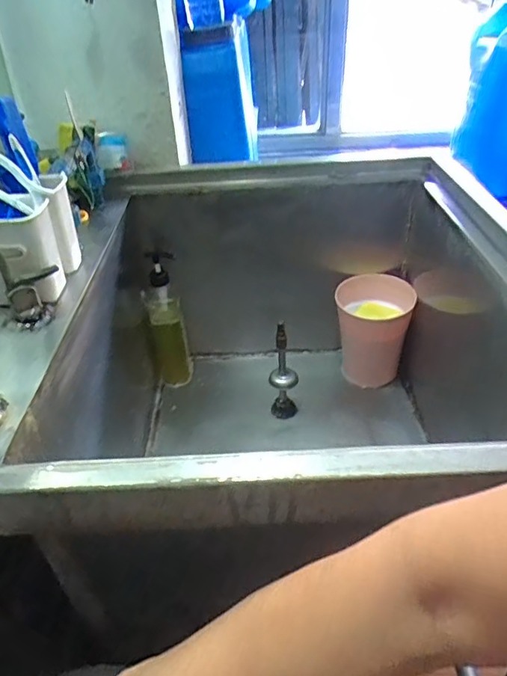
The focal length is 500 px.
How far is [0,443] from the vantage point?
434 mm

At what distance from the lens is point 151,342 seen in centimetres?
103.1

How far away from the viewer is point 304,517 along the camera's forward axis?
0.38 m

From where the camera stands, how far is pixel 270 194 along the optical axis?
0.97m

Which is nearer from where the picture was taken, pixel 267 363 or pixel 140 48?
pixel 140 48

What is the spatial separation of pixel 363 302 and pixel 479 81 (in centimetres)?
88.8

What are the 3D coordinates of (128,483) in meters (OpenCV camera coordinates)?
(-0.087, 0.101, 0.351)

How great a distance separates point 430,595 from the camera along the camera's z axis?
25.7cm

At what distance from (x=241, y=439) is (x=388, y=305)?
16.18 inches

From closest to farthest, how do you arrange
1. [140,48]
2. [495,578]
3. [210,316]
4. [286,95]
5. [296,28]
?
[495,578]
[140,48]
[210,316]
[296,28]
[286,95]

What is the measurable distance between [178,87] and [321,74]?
3.960 ft

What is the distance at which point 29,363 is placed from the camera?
523 mm

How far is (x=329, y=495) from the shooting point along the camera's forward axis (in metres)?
0.36

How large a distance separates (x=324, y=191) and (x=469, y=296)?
38.5cm

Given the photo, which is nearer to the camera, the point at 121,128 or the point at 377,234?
the point at 121,128

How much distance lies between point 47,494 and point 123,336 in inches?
25.76

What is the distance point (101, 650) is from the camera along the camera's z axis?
0.59 m

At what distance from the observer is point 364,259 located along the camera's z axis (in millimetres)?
1097

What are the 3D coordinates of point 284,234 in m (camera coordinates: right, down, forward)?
(0.065, -0.218, 1.063)

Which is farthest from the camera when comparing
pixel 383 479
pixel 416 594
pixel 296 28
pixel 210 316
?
pixel 296 28

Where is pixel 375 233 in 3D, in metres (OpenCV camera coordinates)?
(0.251, -0.215, 1.043)

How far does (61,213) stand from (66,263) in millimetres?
63

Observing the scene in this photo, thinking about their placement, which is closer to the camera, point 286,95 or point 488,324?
point 488,324
